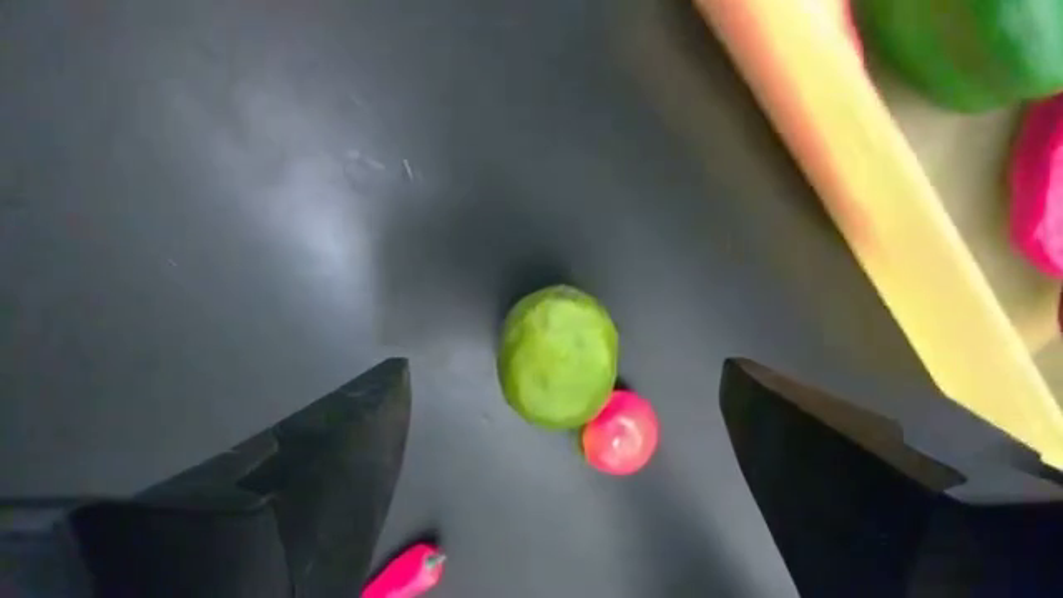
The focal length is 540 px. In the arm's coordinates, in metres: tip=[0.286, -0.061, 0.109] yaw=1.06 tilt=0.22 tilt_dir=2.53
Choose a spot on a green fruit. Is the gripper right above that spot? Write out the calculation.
Green fruit: pixel (558, 352)
Going straight down, the gripper lands at: (553, 317)
Offset right in the picture ≈ 0.002 m
Offset up in the picture ≈ -0.012 m
Picture right, in the arm's axes = (cos(yaw), sin(yaw)) = (cos(1.06), sin(1.06)) = (0.489, 0.872)
Picture up, in the arm's axes = (-sin(yaw), cos(yaw)) = (-0.872, 0.489)
Move = offset right × picture right + offset up × picture up = 0.002 × (0.489, 0.872) + (-0.012) × (-0.872, 0.489) = (0.011, -0.004) m
Target = tip + move = (0.286, -0.061) + (0.011, -0.004) = (0.297, -0.065) m
Length of the move = √(0.011² + (-0.004)²) = 0.012 m
Lined up (within 0.02 m)? 0.012 < 0.02, so yes
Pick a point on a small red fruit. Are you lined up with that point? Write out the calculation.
Small red fruit: pixel (620, 434)
Going straight down, the gripper lands at: (553, 317)
Offset right in the picture ≈ 0.025 m
Offset up in the picture ≈ -0.045 m
Picture right, in the arm's axes = (cos(yaw), sin(yaw)) = (cos(1.06), sin(1.06)) = (0.489, 0.872)
Picture up, in the arm's axes = (-sin(yaw), cos(yaw)) = (-0.872, 0.489)
Move = offset right × picture right + offset up × picture up = 0.025 × (0.489, 0.872) + (-0.045) × (-0.872, 0.489) = (0.051, 0.000) m
Target = tip + move = (0.286, -0.061) + (0.051, 0.000) = (0.337, -0.061) m
Length of the move = √(0.051² + 0.000²) = 0.051 m
Lined up (within 0.02 m)? 0.051 ≥ 0.02, so no
